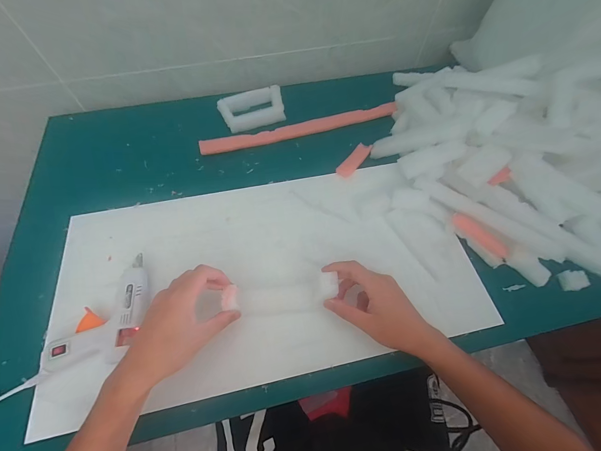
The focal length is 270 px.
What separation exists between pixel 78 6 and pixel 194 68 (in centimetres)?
19.2

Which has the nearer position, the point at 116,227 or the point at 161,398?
the point at 161,398

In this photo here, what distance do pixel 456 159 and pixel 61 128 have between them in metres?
0.732

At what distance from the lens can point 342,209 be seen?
459 millimetres

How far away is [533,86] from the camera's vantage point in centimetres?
44.7

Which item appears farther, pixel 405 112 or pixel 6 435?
pixel 405 112

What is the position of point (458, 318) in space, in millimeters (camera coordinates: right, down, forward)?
(217, 127, 377)

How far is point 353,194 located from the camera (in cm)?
46.7

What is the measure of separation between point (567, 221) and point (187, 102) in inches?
26.90

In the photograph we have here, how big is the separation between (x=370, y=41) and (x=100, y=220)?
0.670m

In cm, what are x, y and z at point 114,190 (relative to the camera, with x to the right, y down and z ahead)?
(-32.6, -6.2, 48.2)

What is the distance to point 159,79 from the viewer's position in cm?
57.2

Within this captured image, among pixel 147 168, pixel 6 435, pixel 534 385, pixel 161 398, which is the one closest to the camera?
pixel 161 398

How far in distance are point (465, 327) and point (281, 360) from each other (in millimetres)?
250

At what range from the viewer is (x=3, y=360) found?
1.198 feet

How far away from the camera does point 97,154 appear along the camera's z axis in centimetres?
51.6

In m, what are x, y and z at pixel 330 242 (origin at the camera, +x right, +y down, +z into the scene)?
(0.048, 0.027, 0.434)

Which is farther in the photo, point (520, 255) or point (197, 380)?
point (520, 255)

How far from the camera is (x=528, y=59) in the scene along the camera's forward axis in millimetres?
453

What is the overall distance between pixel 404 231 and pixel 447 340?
0.166 metres

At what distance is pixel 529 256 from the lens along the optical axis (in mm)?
389

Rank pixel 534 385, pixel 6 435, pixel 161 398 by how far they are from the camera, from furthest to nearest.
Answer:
pixel 534 385
pixel 6 435
pixel 161 398

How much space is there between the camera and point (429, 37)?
66.3 cm
